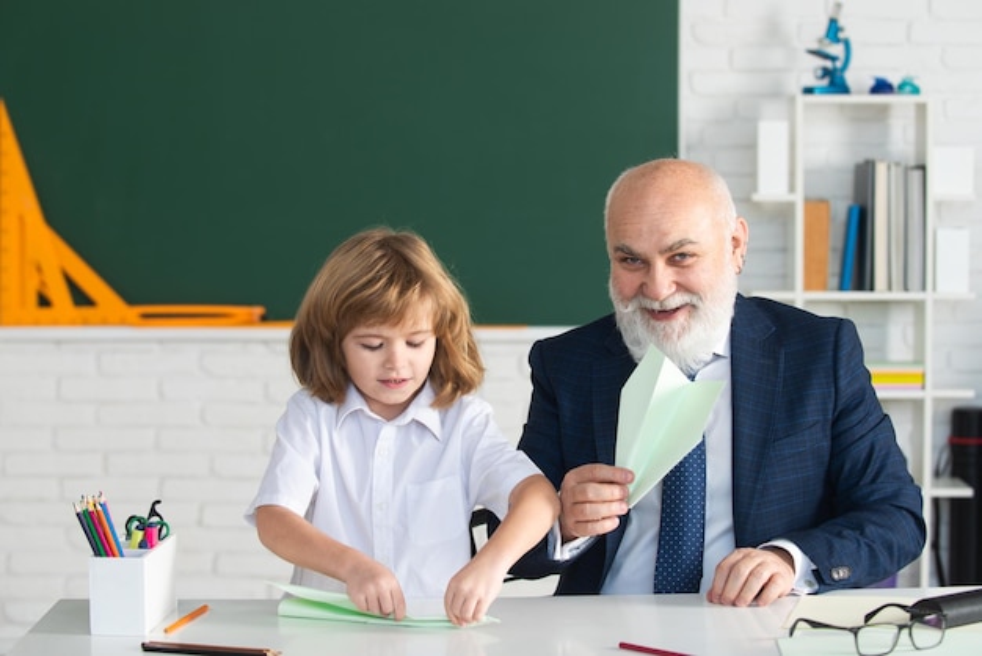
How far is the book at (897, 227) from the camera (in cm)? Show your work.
Opposite edges: (897, 163), (897, 291)
True size across the view ≈ 35.9 cm
Apparent size = 291 − 163 = 128 px
Focal length ≈ 1340 px
Distance from the camera = focal length × true size ÷ apparent size = 1340 × 35.9 ÷ 128 = 375.8 cm
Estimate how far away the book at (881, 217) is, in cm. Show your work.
Opposite edges: (880, 160), (879, 291)
True size across the view ≈ 36.5 cm
Apparent size = √((880 − 879)² + (291 − 160)²) = 131 px
Distance from the camera = focal length × true size ÷ apparent size = 1340 × 36.5 ÷ 131 = 373.4 cm
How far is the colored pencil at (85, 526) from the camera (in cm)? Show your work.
Opposite edges: (75, 503), (98, 555)
True size across the view ≈ 6.5 cm
Apparent size = √((98 − 75)² + (555 − 503)²) = 57 px
Distance from the camera = focal length × true size ÷ apparent size = 1340 × 6.5 ÷ 57 = 152.8 cm
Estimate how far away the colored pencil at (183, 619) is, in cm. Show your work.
Opposite edges: (163, 633), (209, 606)
True size across the view ≈ 6.3 cm
Apparent size = √((209 − 163)² + (633 − 606)²) = 53 px
Distance from the camera = focal length × true size ÷ apparent size = 1340 × 6.3 ÷ 53 = 159.3 cm
